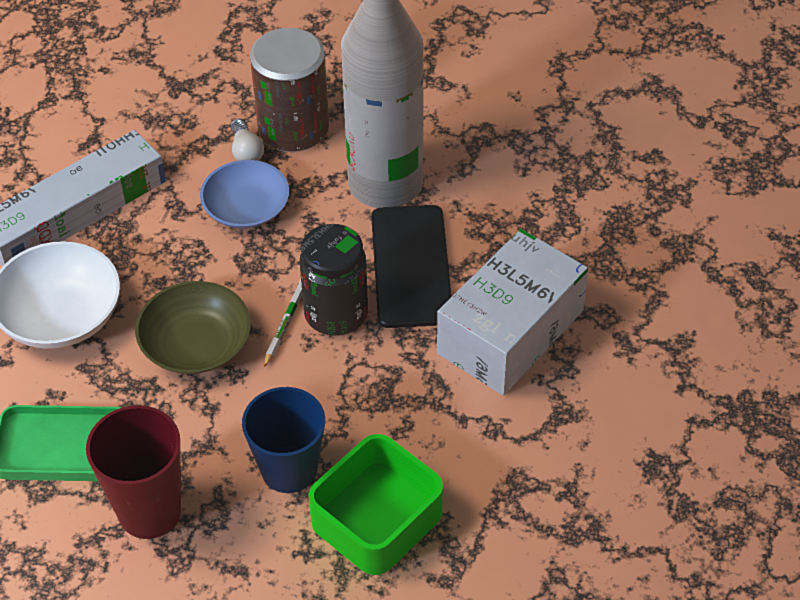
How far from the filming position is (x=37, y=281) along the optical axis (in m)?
1.580

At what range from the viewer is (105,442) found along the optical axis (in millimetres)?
1378

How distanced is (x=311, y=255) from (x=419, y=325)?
0.137 m

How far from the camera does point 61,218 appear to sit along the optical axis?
1601mm

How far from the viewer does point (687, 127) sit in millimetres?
1712

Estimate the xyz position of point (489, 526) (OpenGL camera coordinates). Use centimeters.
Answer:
(7.7, -19.5, -142.0)

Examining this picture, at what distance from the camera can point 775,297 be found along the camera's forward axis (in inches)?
61.88

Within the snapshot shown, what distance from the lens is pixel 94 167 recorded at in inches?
64.24

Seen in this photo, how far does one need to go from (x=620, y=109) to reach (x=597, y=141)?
0.175ft

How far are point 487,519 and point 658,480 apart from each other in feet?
0.511

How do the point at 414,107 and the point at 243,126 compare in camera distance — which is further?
the point at 243,126

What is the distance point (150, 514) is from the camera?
4.515ft

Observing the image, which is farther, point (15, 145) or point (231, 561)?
point (15, 145)

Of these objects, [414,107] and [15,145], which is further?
[15,145]

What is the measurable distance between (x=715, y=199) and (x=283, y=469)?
0.541 metres

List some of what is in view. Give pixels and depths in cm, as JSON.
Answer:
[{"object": "tray", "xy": [47, 442], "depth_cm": 147.4}, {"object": "bowl", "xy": [244, 193], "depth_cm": 165.5}]

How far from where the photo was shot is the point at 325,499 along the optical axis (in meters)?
1.423

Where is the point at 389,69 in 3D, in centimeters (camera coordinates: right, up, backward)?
(-1.0, 20.9, -149.9)
